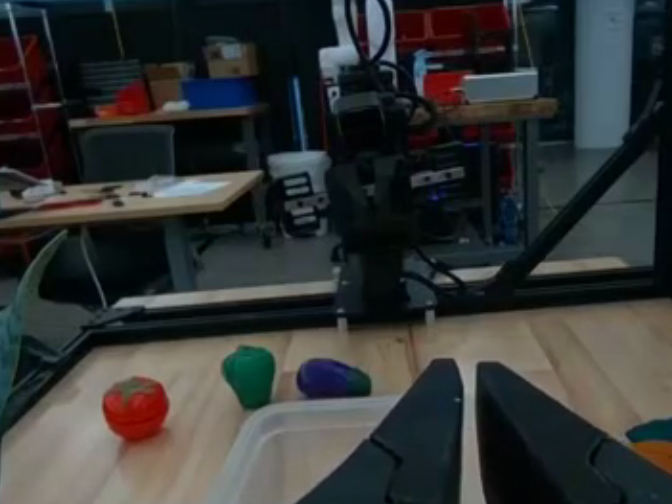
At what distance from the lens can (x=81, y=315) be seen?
3206mm

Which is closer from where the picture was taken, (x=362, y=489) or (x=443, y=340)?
(x=362, y=489)

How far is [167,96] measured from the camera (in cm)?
543.5

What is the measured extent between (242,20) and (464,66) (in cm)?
214.1

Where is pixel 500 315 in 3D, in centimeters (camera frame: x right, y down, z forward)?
(21.2, 8.1, 77.7)

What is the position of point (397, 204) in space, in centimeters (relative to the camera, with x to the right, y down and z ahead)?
(6.0, -4.5, 59.5)

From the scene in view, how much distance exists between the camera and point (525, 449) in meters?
0.072

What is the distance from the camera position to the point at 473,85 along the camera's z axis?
8.153ft

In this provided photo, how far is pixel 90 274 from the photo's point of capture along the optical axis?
286.3cm

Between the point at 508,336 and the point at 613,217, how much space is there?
3.329 meters

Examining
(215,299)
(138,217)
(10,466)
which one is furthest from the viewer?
(138,217)

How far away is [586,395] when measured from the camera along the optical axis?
554mm

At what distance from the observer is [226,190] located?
2.717 meters

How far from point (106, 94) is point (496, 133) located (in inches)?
136.47

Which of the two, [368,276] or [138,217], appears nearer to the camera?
[368,276]

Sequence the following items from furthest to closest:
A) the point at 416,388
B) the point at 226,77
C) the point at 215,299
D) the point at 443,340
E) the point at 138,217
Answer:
the point at 226,77
the point at 138,217
the point at 215,299
the point at 443,340
the point at 416,388

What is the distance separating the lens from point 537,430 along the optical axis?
0.074m

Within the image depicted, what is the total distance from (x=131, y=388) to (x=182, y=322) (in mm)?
265

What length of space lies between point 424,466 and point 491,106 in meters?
2.532

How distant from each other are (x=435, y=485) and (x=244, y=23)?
5.725 metres

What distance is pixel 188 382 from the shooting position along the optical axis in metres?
0.698

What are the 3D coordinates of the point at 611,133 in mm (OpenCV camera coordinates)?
(2403, -1039, 5214)

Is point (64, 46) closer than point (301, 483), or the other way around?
point (301, 483)
